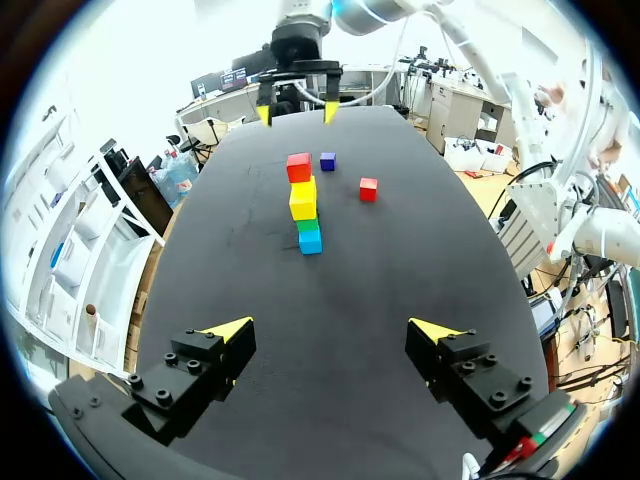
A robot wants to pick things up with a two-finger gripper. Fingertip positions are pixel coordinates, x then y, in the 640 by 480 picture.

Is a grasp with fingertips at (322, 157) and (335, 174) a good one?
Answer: Yes

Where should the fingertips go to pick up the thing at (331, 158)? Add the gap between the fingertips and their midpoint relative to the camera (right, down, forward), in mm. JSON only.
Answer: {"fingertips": [[317, 165], [340, 164]], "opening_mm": 53, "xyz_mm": [-3, -179, 450]}

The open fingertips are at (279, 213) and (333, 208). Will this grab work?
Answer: Yes

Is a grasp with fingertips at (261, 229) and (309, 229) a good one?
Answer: No

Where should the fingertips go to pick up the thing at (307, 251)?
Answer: [[281, 182], [321, 179]]

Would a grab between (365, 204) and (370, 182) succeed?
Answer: Yes

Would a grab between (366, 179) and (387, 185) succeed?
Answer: No

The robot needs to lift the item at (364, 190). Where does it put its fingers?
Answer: [[355, 191], [381, 194]]

